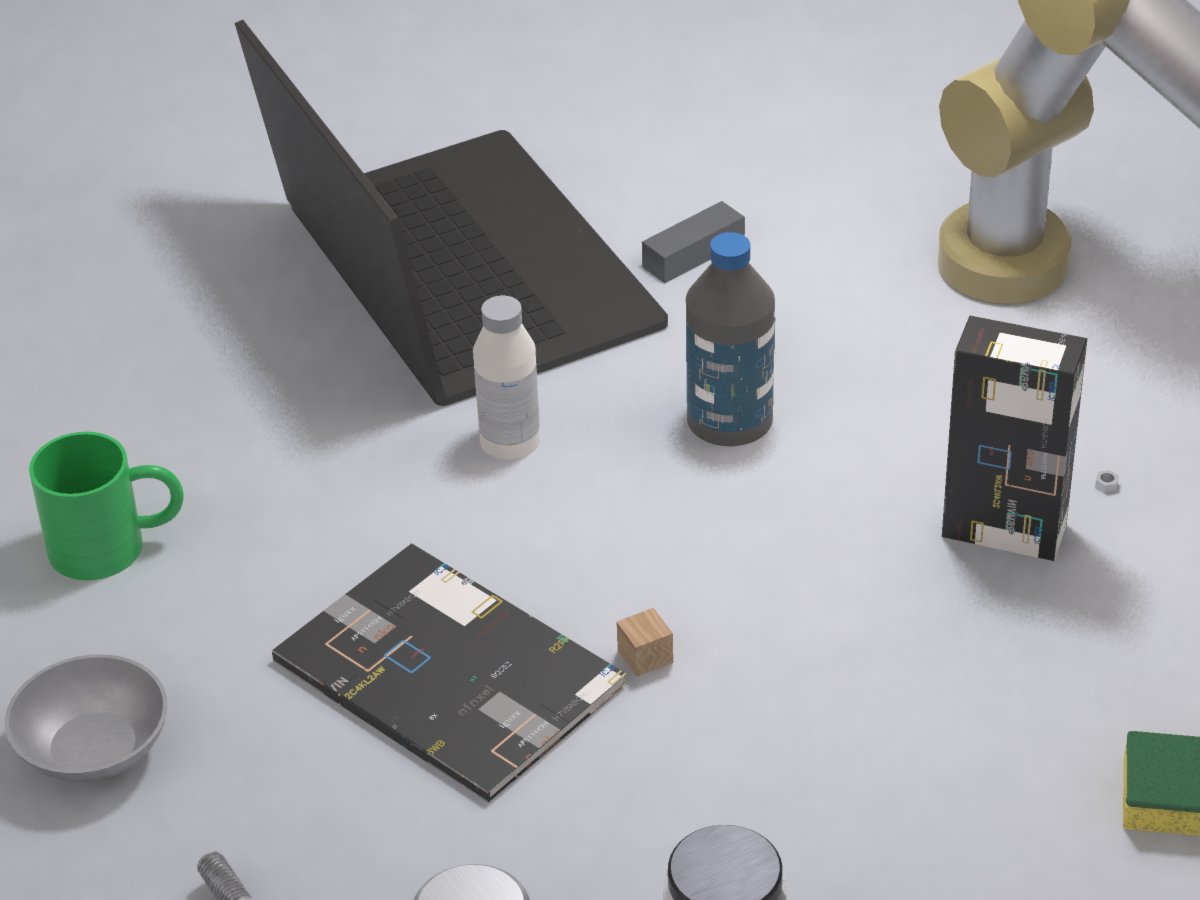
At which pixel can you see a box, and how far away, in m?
(1012, 436), 2.022 m

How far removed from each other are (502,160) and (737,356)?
42.7 centimetres

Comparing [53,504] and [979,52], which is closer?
[53,504]

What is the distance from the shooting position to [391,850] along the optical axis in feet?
6.220

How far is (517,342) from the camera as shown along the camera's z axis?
212.5 centimetres

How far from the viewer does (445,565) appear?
6.845 ft

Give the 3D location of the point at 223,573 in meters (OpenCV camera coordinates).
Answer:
(-0.282, 0.093, 2.103)

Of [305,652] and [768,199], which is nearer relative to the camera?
[305,652]

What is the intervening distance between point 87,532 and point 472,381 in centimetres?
34.6

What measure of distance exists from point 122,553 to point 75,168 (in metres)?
0.529

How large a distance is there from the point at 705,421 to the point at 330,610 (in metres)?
0.339

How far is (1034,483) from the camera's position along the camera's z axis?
2043 millimetres

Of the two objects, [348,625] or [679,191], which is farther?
[679,191]

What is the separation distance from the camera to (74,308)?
234.8cm

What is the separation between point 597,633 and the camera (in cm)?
204.4

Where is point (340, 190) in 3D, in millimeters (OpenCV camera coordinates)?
(-205, -205, 2210)

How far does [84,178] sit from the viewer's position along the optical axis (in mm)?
2486

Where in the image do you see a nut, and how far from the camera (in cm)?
(1109, 484), 213.6 cm

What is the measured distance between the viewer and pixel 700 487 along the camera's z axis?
2159mm
